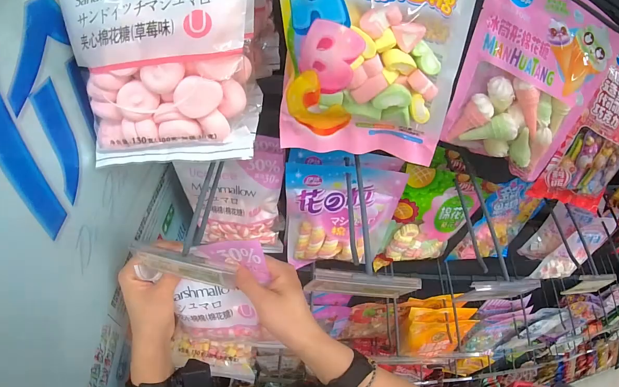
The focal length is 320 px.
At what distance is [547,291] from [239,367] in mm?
713

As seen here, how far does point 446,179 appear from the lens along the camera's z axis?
1.399ft

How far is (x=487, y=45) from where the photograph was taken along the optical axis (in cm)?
23.6

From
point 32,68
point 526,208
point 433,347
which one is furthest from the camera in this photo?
point 433,347

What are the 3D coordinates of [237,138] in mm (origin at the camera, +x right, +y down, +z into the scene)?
(-59, -46, 258)

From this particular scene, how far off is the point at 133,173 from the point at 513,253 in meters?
0.751

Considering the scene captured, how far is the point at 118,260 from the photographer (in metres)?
0.310

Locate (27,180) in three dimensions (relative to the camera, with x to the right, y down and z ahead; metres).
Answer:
(-0.199, -0.013, 0.164)

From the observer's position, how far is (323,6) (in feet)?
0.668

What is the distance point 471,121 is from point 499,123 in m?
0.031

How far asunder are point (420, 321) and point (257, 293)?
0.416 metres

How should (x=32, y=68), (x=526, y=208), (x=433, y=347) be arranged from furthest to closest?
1. (x=433, y=347)
2. (x=526, y=208)
3. (x=32, y=68)

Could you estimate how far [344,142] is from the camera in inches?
11.68

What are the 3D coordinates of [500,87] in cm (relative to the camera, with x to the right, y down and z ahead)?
(18.5, -10.2, 25.5)

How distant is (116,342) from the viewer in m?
0.298

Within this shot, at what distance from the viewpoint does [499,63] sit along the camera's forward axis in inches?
9.46

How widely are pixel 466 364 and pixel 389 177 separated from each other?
772 millimetres

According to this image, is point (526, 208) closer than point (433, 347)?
Yes

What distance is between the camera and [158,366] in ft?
0.943

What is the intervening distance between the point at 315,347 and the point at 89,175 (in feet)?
0.910

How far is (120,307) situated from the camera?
31.1 cm
